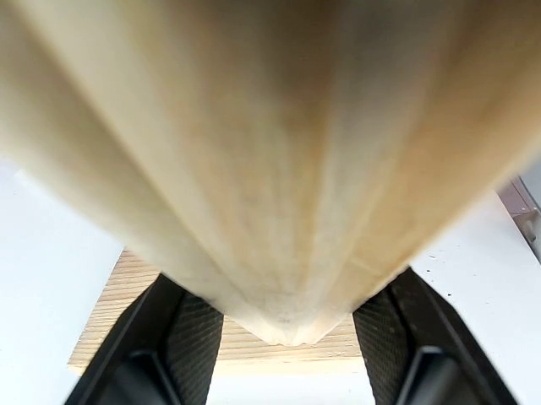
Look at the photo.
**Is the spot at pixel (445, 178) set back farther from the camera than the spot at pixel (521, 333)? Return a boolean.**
False

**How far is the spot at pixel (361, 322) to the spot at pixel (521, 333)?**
18.3 cm.

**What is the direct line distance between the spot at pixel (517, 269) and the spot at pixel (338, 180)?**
25.1 cm.

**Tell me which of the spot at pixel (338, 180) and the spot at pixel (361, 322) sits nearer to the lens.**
The spot at pixel (338, 180).

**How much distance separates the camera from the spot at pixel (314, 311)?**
6.7 cm.

